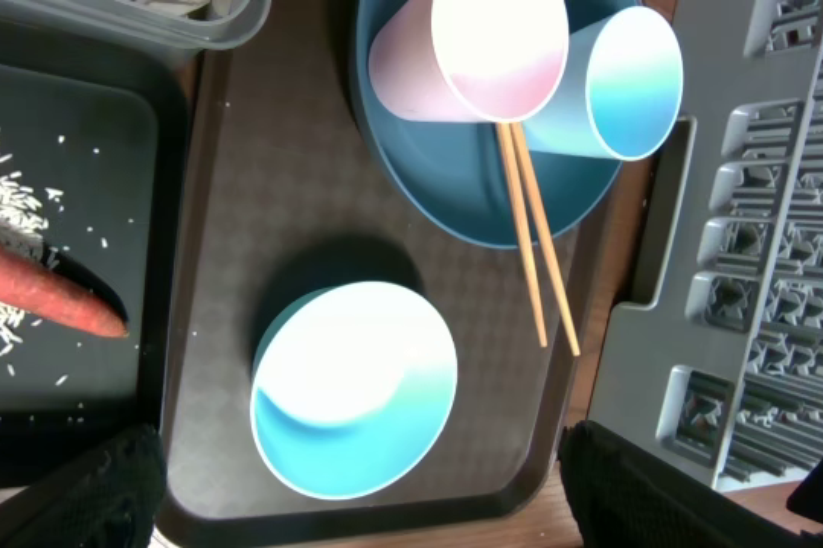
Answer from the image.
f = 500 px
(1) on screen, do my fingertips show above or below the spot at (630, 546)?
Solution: Above.
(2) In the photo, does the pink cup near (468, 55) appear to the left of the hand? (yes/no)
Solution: No.
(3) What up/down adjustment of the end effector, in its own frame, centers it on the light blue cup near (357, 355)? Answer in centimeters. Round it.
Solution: 11 cm down.
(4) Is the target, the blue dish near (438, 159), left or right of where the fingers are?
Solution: Right.
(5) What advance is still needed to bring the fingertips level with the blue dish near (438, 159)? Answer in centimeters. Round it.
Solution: Approximately 24 cm.
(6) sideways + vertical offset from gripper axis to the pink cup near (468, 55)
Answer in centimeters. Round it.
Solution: 6 cm right / 6 cm up.
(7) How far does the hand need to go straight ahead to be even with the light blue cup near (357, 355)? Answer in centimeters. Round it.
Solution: Approximately 18 cm.
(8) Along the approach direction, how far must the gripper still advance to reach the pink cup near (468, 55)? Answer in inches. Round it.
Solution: Approximately 8 in.
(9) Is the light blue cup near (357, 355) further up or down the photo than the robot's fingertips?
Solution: Up.
